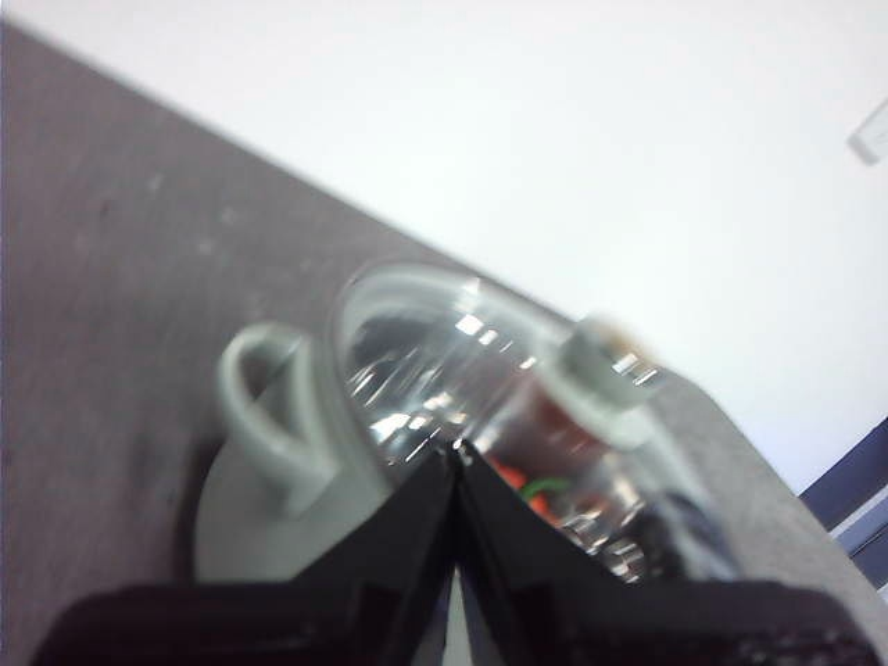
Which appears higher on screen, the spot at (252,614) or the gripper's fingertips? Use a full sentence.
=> The gripper's fingertips are higher in the 2D image.
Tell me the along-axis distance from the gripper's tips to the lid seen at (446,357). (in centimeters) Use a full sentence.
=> To be level with the lid seen at (446,357), the gripper must still advance 23.0 cm.
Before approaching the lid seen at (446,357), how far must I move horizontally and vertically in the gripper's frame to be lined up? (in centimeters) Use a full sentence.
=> Move the gripper 0.5 cm to the left and 7.2 cm down.
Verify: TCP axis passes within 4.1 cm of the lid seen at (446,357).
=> no
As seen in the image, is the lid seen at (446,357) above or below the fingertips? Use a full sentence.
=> The lid seen at (446,357) appears above the fingertips in the image.
